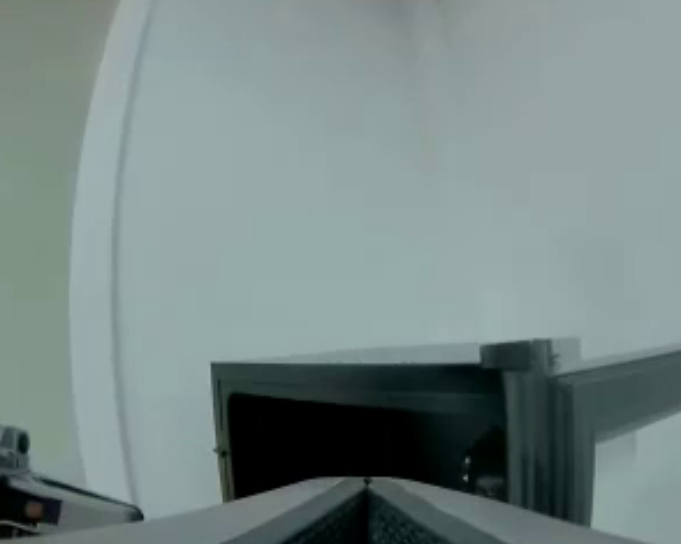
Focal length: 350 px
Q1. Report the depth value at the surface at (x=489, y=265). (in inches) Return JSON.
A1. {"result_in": 36.8}

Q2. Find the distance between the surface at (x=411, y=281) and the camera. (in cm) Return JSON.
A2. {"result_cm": 103.5}

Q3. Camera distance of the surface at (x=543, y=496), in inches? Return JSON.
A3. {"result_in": 5.1}

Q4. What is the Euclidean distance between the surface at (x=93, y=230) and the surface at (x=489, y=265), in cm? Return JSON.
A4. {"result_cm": 100.7}

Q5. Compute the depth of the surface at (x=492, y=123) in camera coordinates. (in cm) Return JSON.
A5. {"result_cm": 94.5}

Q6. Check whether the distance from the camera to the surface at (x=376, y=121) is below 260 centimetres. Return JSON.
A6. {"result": true}

